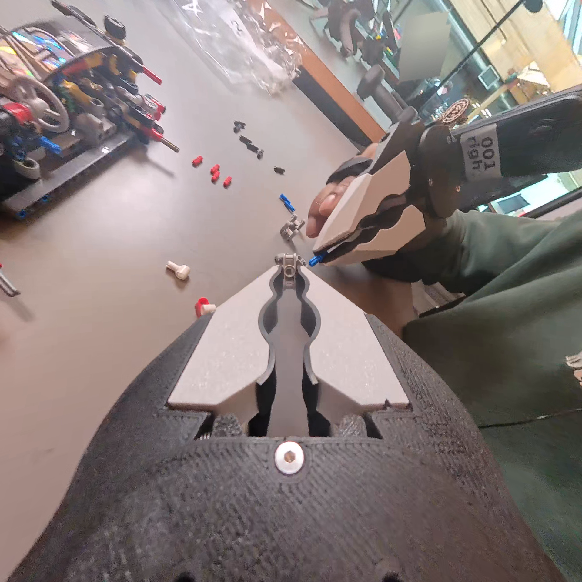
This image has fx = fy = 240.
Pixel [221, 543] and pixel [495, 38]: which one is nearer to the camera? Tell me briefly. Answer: Closer: pixel [221, 543]
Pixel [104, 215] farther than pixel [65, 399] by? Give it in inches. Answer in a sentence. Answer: It's 2.0 in deeper.
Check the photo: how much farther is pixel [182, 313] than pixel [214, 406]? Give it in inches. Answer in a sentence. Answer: The gap is 4.1 in.
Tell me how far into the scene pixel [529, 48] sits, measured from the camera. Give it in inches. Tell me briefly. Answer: 148.2 in, roughly.
